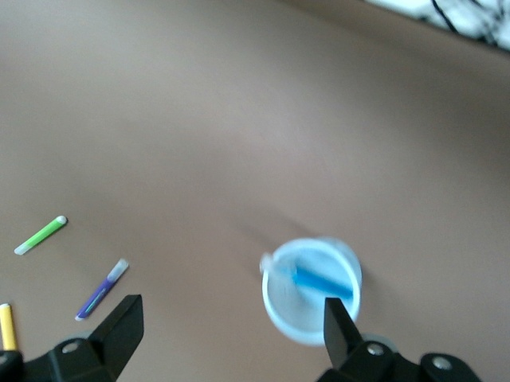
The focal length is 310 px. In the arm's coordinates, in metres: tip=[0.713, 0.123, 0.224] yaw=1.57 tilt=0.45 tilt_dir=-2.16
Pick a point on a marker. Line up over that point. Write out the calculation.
Marker: pixel (114, 274)
Where the gripper would land: (314, 264)
Gap right in the image ≈ -0.314 m
Gap up in the image ≈ -0.025 m
Image right, in the arm's axes = (cos(yaw), sin(yaw)) = (cos(1.57), sin(1.57)) = (0.001, 1.000)
Image up, in the arm's axes = (-sin(yaw), cos(yaw)) = (-1.000, 0.001)
Move = gap right · image right + gap up · image up = -0.314 · (0.001, 1.000) + (-0.025) · (-1.000, 0.001) = (0.025, -0.314) m
Goal = tip + move = (0.713, 0.123) + (0.025, -0.314) = (0.738, -0.191) m
Distance to move = √(0.025² + (-0.314)²) = 0.315 m
Already lined up (within 0.02 m)? 0.315 ≥ 0.02, so no
